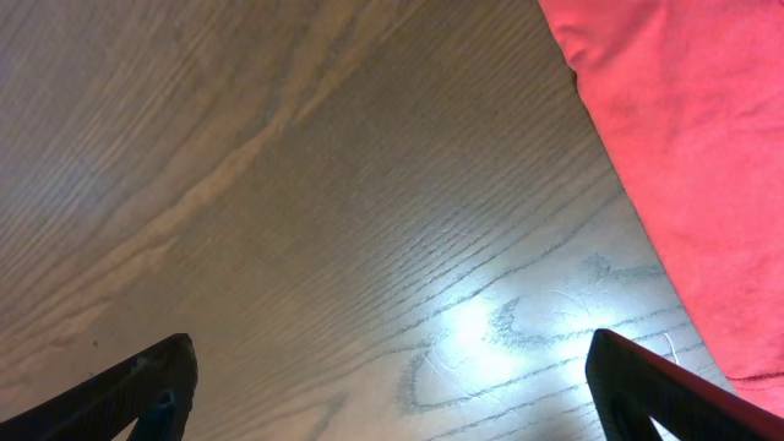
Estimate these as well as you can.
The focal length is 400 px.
distance from fingertips to the cloth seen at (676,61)?
A) 132mm
B) 346mm
C) 214mm
D) 560mm
C
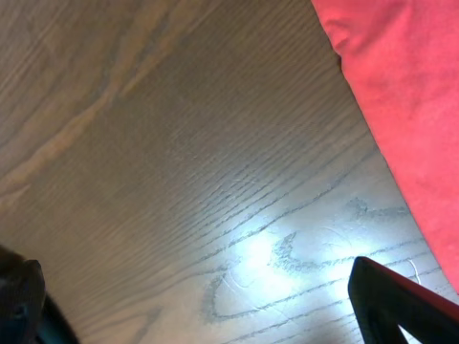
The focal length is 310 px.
distance from fingertips to the cloth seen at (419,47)?
A) 105mm
B) 214mm
C) 51mm
D) 438mm
B
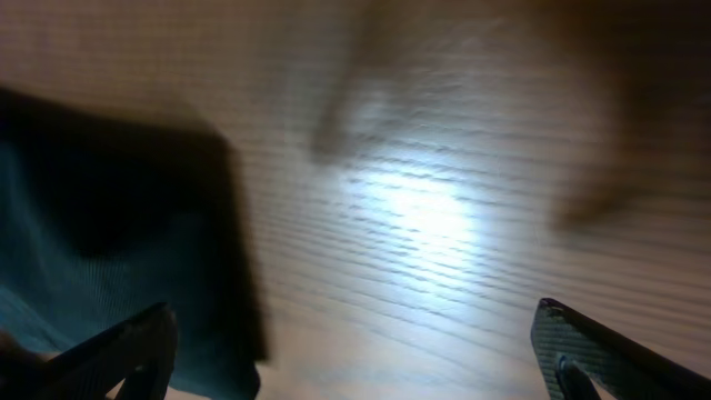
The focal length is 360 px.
distance from fingertips to the black fabric seen at (114,243)?
A) 174mm
B) 117mm
B
